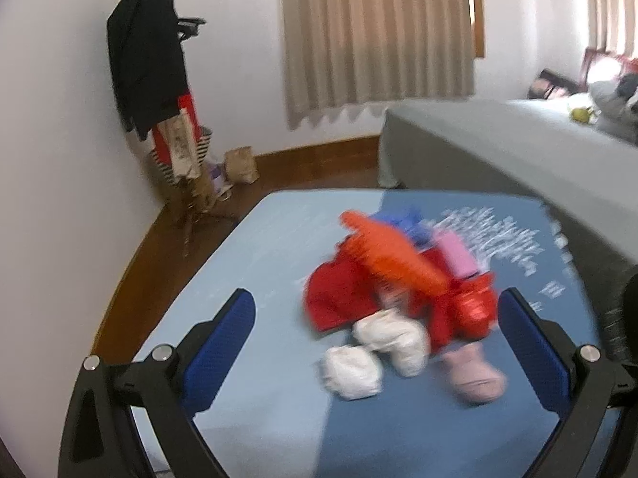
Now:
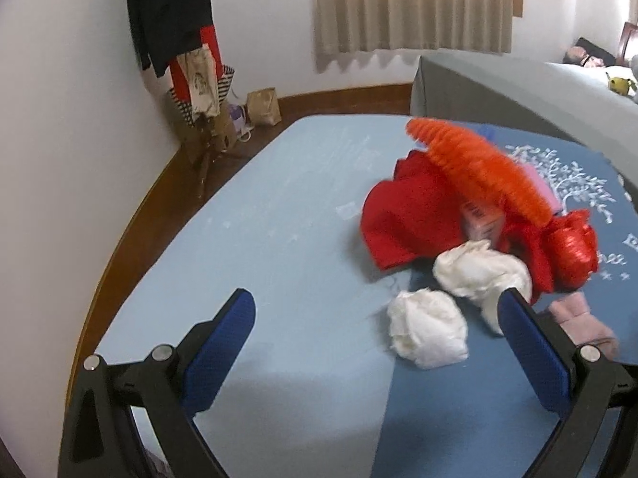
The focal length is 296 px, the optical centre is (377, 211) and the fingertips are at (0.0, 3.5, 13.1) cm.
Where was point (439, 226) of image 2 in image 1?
[363, 298]
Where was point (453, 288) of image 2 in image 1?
[368, 344]
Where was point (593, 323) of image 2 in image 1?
[477, 367]
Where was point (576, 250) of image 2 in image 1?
[473, 310]
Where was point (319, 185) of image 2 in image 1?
[281, 261]
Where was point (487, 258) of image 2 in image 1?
[390, 323]
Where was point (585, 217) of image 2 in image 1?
[487, 280]
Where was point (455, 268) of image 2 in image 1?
[366, 331]
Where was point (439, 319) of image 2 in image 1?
[354, 366]
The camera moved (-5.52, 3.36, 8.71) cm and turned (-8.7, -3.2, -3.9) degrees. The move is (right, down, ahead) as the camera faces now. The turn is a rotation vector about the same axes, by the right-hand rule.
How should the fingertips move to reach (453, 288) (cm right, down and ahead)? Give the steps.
Match in image 1: (368, 344)
Lens distortion: too large to triangulate
Estimated depth ~ 20.0 cm
Right of the camera ~ 5.4 cm
Down from the camera ~ 5.4 cm
Offset = (right, down, depth) - fingertips = (5.4, 5.4, 20.0) - (0.0, 3.5, 13.1) = (5.4, 1.9, 6.9) cm
Is that point where the fingertips would close? no
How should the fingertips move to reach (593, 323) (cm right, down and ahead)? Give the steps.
Match in image 1: (477, 367)
Lens distortion: too large to triangulate
Estimated depth ~ 15.7 cm
Right of the camera ~ 15.3 cm
Down from the camera ~ 7.9 cm
Offset = (right, down, depth) - fingertips = (15.3, 7.9, 15.7) - (0.0, 3.5, 13.1) = (15.3, 4.4, 2.6) cm
Is that point where the fingertips would close? no
